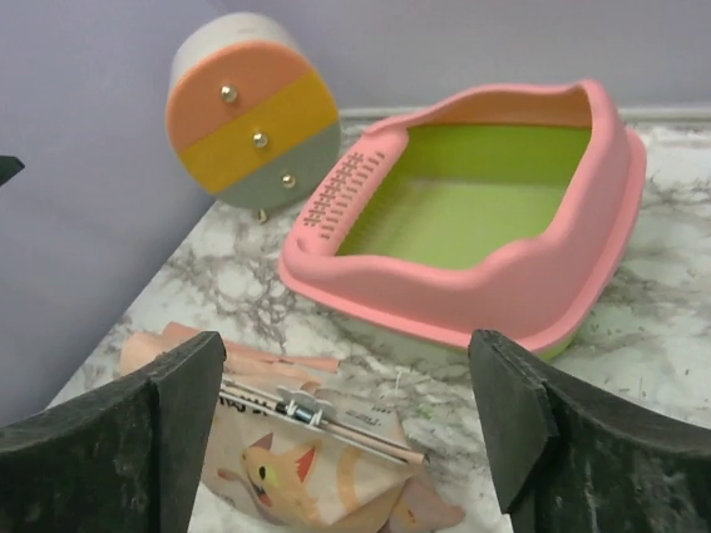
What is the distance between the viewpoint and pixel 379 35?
74.7 centimetres

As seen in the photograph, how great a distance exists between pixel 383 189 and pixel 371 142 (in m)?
0.09

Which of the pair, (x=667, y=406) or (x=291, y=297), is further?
(x=291, y=297)

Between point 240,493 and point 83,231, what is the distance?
56.7cm

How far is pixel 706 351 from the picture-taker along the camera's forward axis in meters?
0.40

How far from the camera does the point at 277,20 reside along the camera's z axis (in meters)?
0.84

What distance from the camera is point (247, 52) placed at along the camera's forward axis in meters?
0.62

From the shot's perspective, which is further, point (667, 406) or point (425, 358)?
point (425, 358)

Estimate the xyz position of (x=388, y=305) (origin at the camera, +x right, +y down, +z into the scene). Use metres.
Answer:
(0.030, 0.036, 0.454)

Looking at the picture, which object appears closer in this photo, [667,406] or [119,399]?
[119,399]

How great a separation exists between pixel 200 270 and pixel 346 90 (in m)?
0.41

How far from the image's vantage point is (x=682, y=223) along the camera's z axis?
18.85 inches

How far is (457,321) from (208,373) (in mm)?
301

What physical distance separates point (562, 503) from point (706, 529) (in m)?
0.03

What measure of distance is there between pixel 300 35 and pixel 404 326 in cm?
60.5

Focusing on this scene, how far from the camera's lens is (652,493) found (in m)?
0.06

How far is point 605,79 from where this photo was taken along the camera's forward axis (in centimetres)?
60.8

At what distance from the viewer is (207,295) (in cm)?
75.6

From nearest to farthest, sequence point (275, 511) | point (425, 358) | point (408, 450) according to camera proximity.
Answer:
point (408, 450) → point (275, 511) → point (425, 358)

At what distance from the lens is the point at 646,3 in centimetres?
51.6

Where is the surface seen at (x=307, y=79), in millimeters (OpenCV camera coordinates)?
(-63, -249, 665)

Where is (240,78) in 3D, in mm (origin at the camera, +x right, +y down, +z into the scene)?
(-148, -241, 641)

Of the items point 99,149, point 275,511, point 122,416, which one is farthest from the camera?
point 99,149
